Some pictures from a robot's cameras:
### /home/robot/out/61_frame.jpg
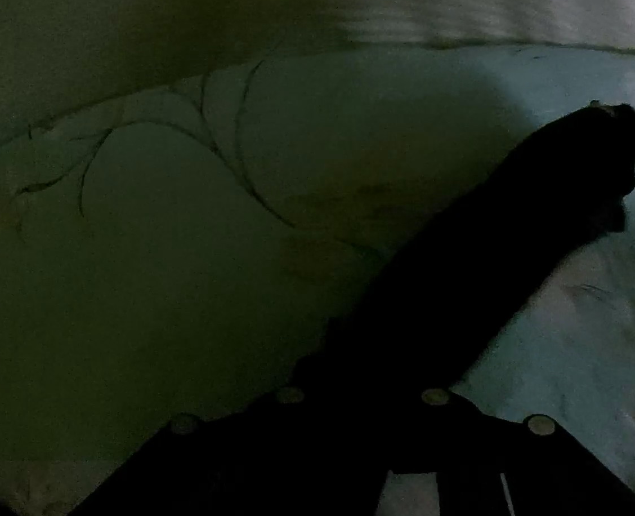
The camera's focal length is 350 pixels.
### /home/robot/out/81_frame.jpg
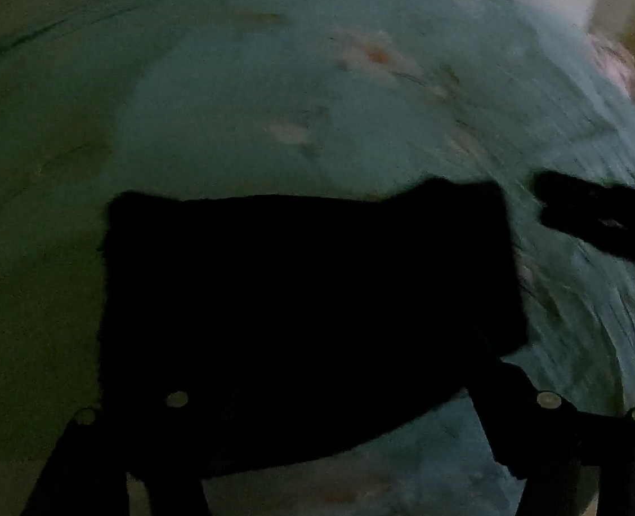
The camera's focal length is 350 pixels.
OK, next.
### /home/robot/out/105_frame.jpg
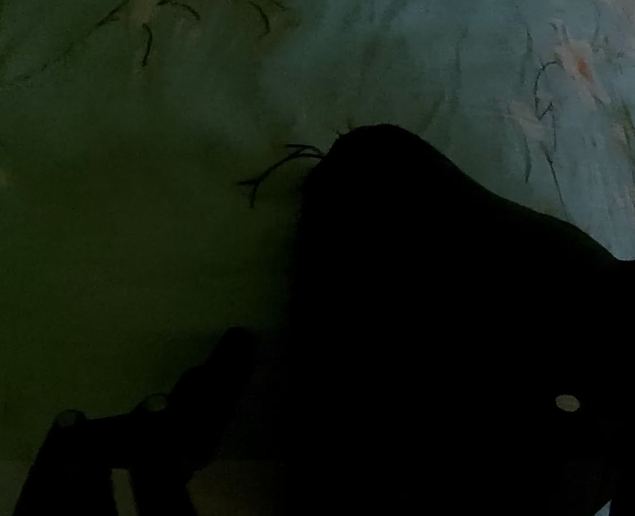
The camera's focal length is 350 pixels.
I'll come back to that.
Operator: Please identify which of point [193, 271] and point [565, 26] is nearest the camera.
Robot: Point [193, 271].
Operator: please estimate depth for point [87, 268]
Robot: Roughly 10.8 cm.
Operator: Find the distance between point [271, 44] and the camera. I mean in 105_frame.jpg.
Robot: Roughly 13.5 cm.
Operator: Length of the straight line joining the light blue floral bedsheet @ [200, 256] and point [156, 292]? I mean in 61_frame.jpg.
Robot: Roughly 2.8 cm.
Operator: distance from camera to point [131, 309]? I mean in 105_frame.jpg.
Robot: Roughly 11.3 cm.
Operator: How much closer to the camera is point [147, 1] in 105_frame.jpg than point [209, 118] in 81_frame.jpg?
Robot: 15.4 cm.
